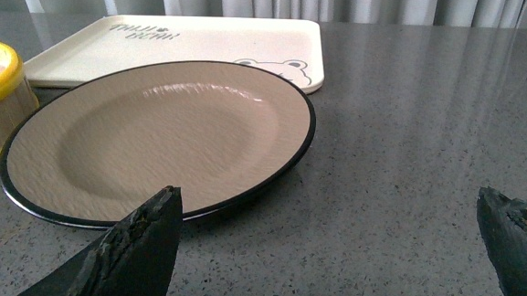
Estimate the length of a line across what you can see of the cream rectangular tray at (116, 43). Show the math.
Real size ≈ 39.2 cm
Edges: (46, 50), (322, 56)
Apparent size = sqrt((322 - 46)^2 + (56 - 50)^2) = 276 px
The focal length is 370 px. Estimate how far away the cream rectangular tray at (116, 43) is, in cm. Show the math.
Depth = focal length * real size / apparent size = 370 * 39.2 / 276 = 52.6 cm
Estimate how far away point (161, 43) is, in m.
0.579
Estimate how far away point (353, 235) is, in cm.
25.3
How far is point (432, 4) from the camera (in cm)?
68.8
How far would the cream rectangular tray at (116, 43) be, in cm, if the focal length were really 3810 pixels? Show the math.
Depth = focal length * real size / apparent size = 3810 * 39.2 / 276 = 541.1 cm
